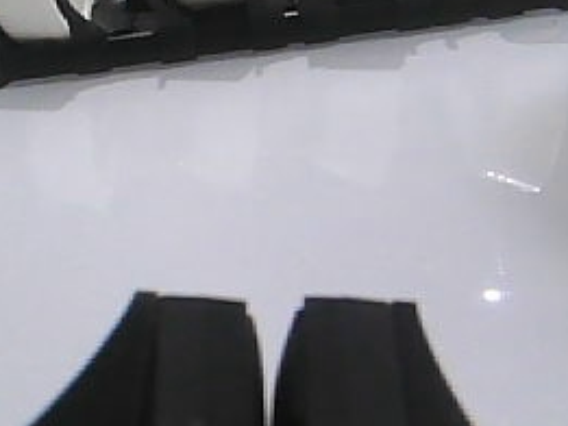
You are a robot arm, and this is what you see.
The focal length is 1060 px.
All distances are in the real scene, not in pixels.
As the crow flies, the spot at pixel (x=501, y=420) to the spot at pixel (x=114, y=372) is 29 centimeters.
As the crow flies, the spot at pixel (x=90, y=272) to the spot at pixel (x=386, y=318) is 39 centimeters.
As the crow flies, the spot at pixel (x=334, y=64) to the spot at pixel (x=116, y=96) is 14 centimeters.
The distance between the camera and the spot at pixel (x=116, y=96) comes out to 66 centimeters.
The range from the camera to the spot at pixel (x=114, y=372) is 10 centimeters.
